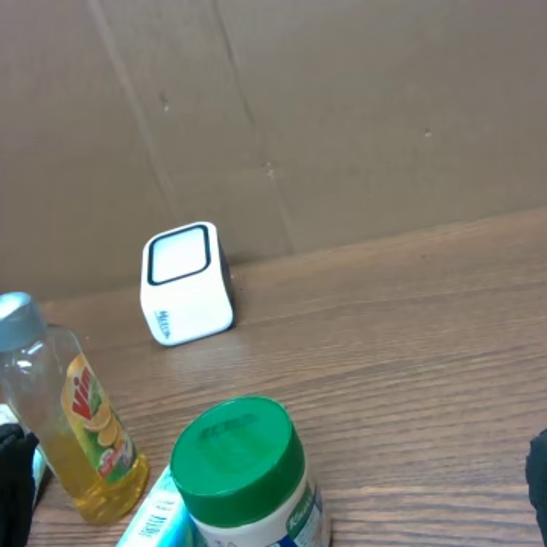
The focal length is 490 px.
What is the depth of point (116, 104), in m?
0.610
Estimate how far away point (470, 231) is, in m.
0.572
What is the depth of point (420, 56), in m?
0.526
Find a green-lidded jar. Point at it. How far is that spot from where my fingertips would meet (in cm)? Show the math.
Where the fingertips would meet: pixel (292, 452), depth ~ 9.5 cm
Green-lidded jar: pixel (239, 465), depth ~ 23.6 cm
Forward = object depth - fingertip depth = 23.6 - 9.5 = 14.1 cm
Right of the fingertips ~ -2.6 cm
Down from the fingertips ~ 5.8 cm
Straight-line distance = sqrt(forward**2 + right**2 + down**2) = sqrt(14.1**2 + (-2.6)**2 + 5.8**2) = 15.5 cm
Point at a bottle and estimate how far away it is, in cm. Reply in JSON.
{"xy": [56, 397], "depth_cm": 30.3}
